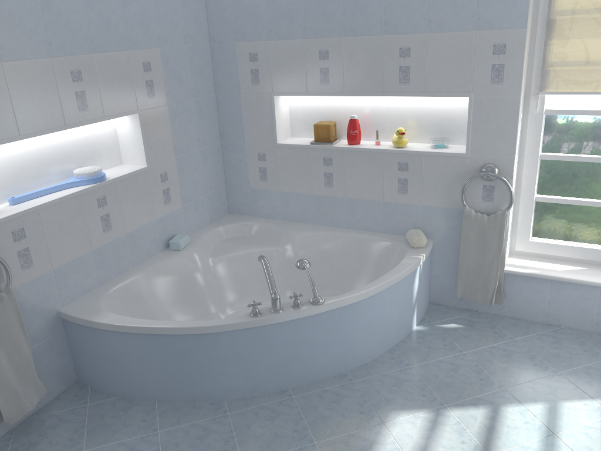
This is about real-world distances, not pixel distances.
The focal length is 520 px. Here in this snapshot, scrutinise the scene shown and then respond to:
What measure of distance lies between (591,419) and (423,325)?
1023mm

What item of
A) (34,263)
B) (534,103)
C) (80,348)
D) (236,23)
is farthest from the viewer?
(236,23)

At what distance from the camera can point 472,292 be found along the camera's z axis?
319cm

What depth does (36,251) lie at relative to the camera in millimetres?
2526

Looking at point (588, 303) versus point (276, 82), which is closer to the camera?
point (588, 303)

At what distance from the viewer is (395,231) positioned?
3.36 m

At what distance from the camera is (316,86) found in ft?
10.7

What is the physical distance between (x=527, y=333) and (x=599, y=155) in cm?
108

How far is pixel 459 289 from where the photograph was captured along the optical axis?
10.6ft

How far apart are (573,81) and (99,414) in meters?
2.99

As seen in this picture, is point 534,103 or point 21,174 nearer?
point 21,174

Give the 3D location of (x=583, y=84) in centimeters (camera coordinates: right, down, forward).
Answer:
(150, -75, 275)

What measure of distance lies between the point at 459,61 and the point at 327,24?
81cm

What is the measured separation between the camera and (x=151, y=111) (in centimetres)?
311

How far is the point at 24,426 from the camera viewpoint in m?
2.53

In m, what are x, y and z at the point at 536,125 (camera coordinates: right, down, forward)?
(1.33, -0.56, 2.94)

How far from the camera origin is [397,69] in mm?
3002

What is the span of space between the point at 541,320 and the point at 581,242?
515mm

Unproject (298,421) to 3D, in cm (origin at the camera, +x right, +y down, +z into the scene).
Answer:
(-1, 93, 246)

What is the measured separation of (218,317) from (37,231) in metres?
1.23

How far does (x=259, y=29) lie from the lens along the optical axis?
331cm

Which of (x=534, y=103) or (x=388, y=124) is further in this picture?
(x=388, y=124)

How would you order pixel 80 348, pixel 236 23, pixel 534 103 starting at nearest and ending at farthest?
pixel 80 348
pixel 534 103
pixel 236 23
